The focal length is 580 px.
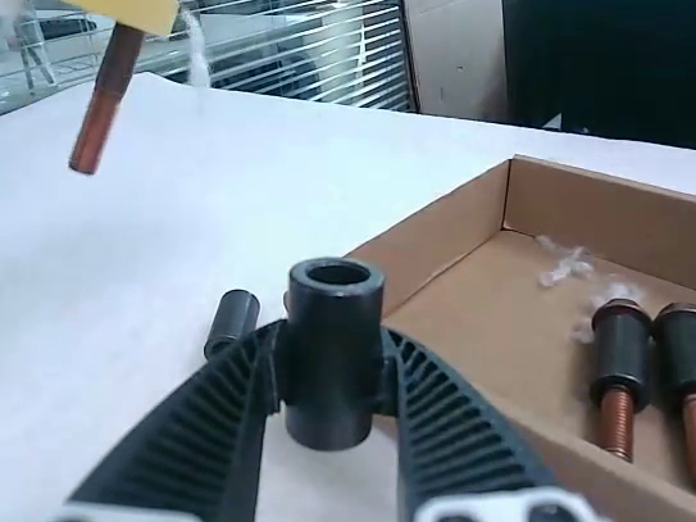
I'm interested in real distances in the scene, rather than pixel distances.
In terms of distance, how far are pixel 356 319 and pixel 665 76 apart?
2.243 feet

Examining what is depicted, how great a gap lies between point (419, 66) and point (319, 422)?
1.413 m

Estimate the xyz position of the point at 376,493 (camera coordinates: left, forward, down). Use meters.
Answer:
(-0.009, 0.179, 0.072)

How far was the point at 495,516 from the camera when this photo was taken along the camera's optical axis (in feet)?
0.247

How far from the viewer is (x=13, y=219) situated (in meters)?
0.384

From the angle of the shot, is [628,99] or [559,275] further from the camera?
[628,99]

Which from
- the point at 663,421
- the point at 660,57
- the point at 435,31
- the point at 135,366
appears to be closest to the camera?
the point at 663,421

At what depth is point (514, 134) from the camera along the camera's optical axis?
466mm

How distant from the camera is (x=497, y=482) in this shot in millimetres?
84

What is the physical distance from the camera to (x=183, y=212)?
1.233 ft

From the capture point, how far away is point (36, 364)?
0.249 metres

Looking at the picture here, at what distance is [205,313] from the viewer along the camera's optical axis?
272 mm

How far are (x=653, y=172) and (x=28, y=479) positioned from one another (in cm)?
38.4

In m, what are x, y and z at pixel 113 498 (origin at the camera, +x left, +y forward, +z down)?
(0.032, 0.081, 0.033)

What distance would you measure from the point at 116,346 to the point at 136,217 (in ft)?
0.460

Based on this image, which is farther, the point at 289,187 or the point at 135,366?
the point at 289,187

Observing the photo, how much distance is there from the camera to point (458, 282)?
0.273m

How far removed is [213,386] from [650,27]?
2.301ft

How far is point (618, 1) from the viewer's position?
646 millimetres

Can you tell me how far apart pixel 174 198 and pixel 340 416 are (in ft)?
1.031

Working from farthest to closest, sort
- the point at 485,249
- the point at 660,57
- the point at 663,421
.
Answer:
the point at 660,57, the point at 485,249, the point at 663,421

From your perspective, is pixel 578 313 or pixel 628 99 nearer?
pixel 578 313

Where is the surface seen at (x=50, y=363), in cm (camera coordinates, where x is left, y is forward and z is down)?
(12.6, 24.9, 4.3)
